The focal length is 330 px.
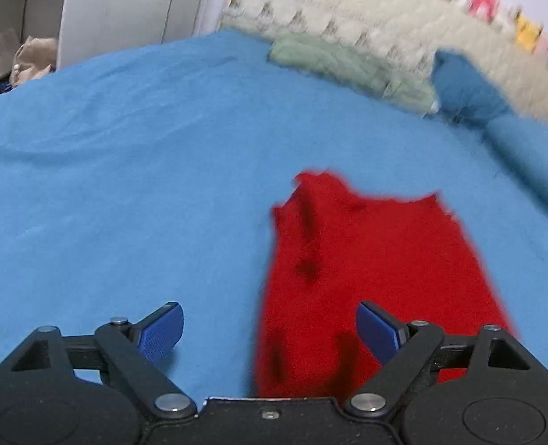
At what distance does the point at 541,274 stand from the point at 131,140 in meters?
0.59

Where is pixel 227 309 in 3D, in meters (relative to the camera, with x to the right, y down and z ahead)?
(-0.029, 0.055, 0.201)

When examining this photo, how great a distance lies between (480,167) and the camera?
73.9 centimetres

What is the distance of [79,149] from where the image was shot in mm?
290

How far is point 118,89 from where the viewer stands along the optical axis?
1.429 ft

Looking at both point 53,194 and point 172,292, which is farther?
point 53,194

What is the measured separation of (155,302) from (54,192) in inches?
5.49

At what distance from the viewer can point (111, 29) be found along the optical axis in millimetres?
753

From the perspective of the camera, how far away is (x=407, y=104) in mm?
1042

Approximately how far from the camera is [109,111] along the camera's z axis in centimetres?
37.5

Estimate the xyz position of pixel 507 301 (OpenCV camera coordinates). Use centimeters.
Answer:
(26.0, 8.6, 29.2)

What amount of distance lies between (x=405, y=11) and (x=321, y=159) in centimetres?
128.8

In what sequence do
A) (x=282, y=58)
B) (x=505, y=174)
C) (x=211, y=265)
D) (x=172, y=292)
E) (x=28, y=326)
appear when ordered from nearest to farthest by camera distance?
1. (x=28, y=326)
2. (x=172, y=292)
3. (x=211, y=265)
4. (x=505, y=174)
5. (x=282, y=58)

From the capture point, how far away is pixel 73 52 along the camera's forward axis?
63.0 centimetres

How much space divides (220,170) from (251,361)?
0.706ft

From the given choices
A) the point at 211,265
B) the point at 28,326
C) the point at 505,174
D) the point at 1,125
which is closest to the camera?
the point at 28,326

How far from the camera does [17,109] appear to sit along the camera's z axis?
296mm

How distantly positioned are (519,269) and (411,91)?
882mm

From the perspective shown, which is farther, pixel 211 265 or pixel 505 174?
pixel 505 174

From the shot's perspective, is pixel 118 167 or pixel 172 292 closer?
pixel 172 292

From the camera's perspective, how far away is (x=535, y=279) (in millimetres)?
354

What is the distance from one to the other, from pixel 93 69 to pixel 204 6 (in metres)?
1.18

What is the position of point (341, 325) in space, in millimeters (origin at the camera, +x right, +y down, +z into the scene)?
(42, 64, 193)
